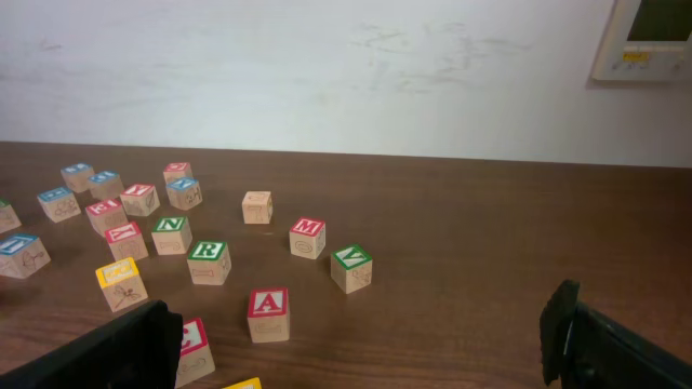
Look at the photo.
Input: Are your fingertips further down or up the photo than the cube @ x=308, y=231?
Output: down
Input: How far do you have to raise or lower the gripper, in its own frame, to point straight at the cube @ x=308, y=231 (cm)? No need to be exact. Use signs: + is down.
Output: 12
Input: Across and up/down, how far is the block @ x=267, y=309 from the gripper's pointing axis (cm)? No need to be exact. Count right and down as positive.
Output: (-6, 13)
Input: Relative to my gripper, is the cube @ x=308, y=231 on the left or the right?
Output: left
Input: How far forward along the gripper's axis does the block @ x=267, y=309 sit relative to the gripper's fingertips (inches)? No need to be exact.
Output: 6
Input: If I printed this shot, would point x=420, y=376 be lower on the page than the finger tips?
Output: yes
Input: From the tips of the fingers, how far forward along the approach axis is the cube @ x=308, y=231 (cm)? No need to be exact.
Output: 25
